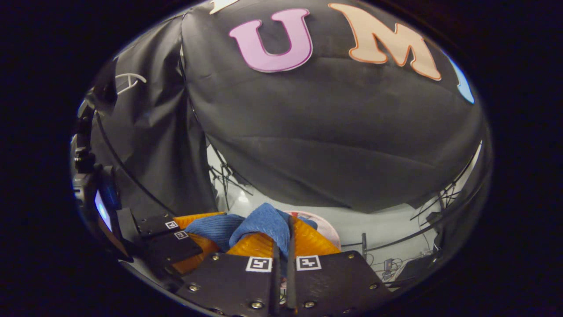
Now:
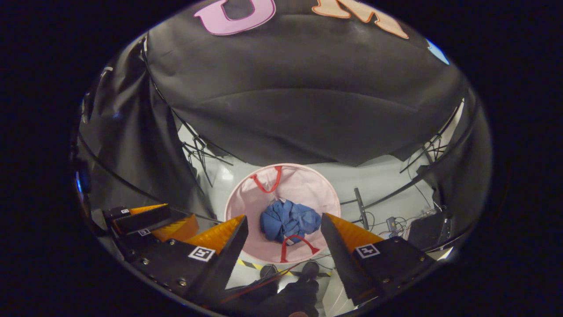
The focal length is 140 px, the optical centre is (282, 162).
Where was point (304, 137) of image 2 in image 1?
[324, 184]
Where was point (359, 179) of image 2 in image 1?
[368, 225]
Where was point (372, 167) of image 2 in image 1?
[384, 214]
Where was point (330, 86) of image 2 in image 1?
[355, 143]
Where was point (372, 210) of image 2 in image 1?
[374, 253]
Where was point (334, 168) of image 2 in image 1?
[347, 213]
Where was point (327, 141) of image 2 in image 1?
[345, 190]
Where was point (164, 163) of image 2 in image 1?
[189, 182]
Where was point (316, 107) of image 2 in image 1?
[340, 161]
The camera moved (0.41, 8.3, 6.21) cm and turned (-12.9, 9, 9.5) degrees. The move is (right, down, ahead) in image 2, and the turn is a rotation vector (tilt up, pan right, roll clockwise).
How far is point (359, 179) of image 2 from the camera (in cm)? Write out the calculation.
In image 1: (368, 225)
Lens distortion: too large to triangulate
Estimated depth ≈ 89.9 cm
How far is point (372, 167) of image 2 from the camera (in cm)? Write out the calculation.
In image 1: (384, 214)
Lens distortion: too large to triangulate
Estimated depth ≈ 92.4 cm
